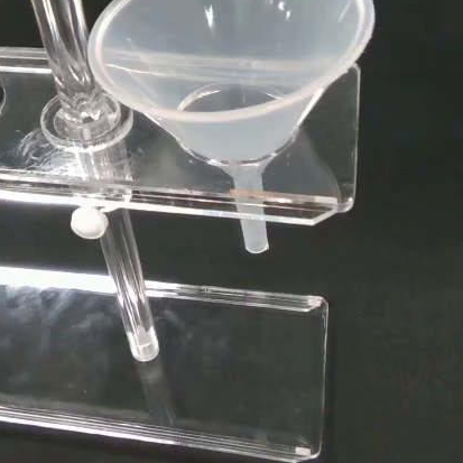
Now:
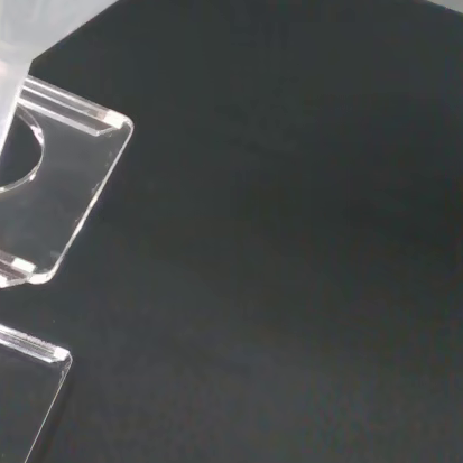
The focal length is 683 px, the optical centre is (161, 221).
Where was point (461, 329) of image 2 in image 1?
out of view
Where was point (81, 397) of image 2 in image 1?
[348, 334]
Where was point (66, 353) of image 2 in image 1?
[320, 299]
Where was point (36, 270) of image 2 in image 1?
[339, 201]
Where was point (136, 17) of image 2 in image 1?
out of view
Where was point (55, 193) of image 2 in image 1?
[322, 139]
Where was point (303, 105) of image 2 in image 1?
[455, 14]
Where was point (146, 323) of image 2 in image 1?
[381, 256]
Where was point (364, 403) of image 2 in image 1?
out of view
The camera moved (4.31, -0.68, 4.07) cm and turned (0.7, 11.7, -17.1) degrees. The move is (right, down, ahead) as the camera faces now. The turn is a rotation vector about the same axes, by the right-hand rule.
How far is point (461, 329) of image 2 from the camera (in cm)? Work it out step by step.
Match in image 1: out of view, so can't triangulate
Depth: about 44.2 cm
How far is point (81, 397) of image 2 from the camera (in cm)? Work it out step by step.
Match in image 1: (348, 334)
Lens distortion: small
Without the rotation = (348, 334) rotated by (-0.7, -11.7, 17.1) degrees = (165, 368)
Shift in x = 165 - 81 = 84 px
Pixels from centre = 165 - 161 = 4 px
Depth = (focal length * move right - pixels from centre * move ahead) / shift = (683 * 4.31 - 4 * 4.07) / 84 = (2943.73 - 16.28) / 84 = 2927.45 / 84 = 34.9 cm
